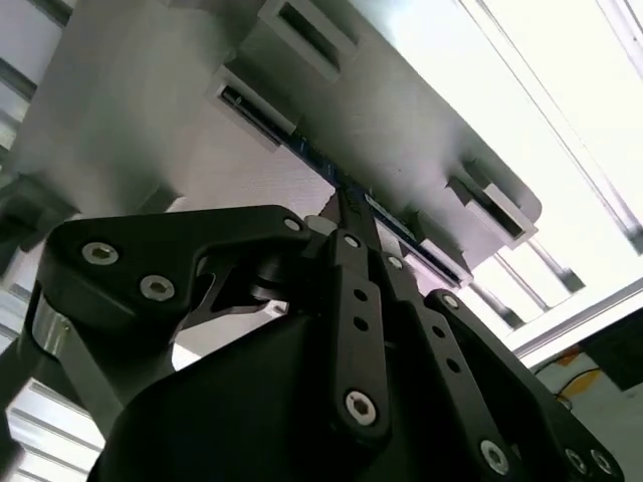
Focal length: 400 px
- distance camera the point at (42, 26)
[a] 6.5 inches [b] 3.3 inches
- a
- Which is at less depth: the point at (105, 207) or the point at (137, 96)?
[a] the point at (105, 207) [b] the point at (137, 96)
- b
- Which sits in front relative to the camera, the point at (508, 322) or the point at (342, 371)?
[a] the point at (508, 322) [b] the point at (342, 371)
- b
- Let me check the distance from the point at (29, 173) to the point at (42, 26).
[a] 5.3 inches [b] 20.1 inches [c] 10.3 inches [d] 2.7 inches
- d
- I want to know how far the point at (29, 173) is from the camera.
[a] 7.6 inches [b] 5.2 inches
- a
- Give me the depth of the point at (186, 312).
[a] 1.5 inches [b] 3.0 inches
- b
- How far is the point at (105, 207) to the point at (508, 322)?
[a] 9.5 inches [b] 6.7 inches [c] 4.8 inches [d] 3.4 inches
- a
